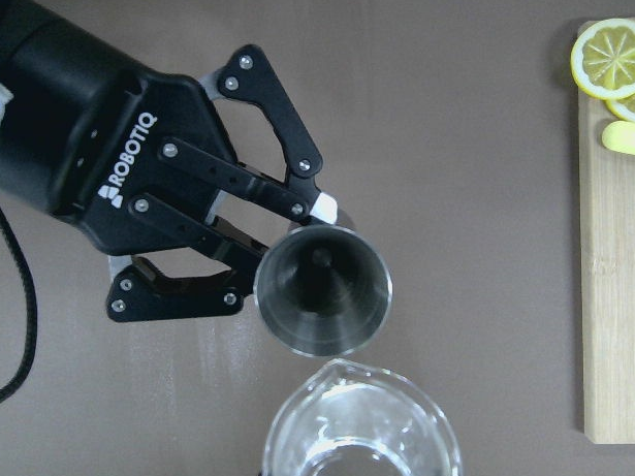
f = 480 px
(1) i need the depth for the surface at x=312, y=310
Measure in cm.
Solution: 19.0 cm
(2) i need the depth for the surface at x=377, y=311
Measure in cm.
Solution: 16.9 cm
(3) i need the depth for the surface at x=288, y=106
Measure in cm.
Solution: 18.9 cm
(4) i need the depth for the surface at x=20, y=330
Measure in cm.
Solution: 43.7 cm
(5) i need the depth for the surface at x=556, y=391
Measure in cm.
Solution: 39.3 cm
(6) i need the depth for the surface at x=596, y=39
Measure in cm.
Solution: 34.6 cm
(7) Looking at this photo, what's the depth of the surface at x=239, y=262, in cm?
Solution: 20.3 cm
